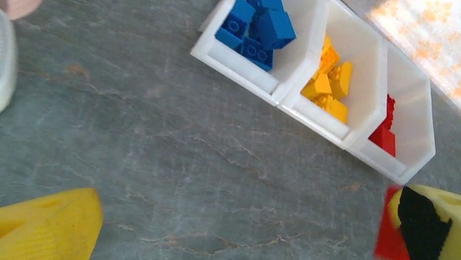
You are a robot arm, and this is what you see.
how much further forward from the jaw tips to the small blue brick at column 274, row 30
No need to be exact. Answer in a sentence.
The forward offset of the small blue brick at column 274, row 30 from the gripper's fingertips along the gripper's axis is 12 in.
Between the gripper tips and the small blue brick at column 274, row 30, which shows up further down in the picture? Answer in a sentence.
The gripper tips are further down in the picture.
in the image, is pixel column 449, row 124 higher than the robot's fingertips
Yep.
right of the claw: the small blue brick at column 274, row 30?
Yep.
